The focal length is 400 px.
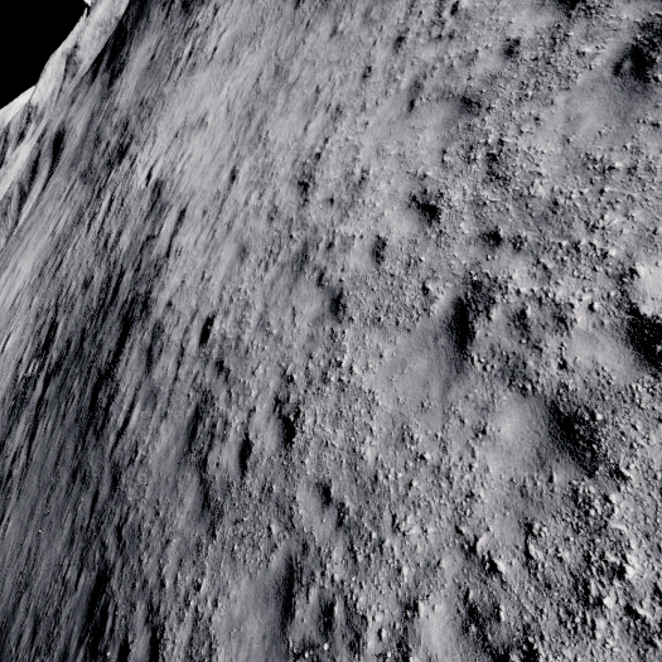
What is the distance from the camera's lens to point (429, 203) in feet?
21.3

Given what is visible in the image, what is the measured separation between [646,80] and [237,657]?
29.7 feet

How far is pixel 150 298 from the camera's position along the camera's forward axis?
13.0 m

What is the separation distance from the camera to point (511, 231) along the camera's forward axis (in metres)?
5.22

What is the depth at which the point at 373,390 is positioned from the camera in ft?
18.3

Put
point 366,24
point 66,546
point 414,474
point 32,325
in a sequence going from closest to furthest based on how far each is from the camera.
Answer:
point 414,474, point 66,546, point 366,24, point 32,325

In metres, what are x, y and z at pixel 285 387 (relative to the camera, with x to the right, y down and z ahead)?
(-0.75, 0.97, 6.86)

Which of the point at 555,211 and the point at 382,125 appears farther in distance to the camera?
the point at 382,125

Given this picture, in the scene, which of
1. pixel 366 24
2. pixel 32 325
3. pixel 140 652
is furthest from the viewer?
pixel 32 325

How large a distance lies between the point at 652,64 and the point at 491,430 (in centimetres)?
502

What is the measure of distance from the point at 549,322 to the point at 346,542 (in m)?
3.54

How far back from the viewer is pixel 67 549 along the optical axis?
10.3 meters

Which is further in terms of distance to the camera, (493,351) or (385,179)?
(385,179)

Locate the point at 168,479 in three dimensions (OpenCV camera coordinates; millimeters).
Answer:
(-3206, 2976, 8167)

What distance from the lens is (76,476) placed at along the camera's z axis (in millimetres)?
11601

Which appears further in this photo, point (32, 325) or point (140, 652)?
point (32, 325)

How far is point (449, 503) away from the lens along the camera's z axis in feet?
13.9

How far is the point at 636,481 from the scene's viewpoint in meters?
3.26

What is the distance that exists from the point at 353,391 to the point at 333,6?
13951mm

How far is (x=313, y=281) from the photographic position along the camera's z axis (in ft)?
25.1

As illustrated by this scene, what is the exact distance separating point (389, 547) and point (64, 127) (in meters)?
95.7

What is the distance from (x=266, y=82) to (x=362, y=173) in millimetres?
9129

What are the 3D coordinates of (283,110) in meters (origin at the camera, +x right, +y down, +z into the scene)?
(-1.40, -6.65, 12.56)
